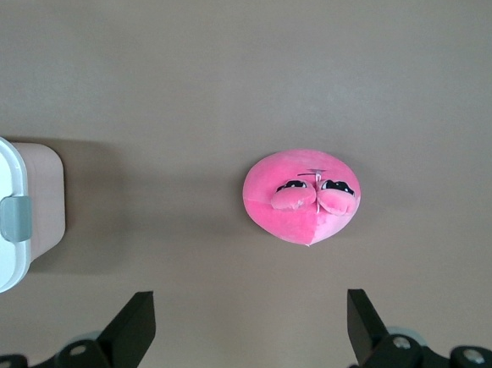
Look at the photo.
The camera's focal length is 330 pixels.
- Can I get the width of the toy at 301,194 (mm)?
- Close to 177 mm.
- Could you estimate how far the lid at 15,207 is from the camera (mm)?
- The depth is 451 mm.
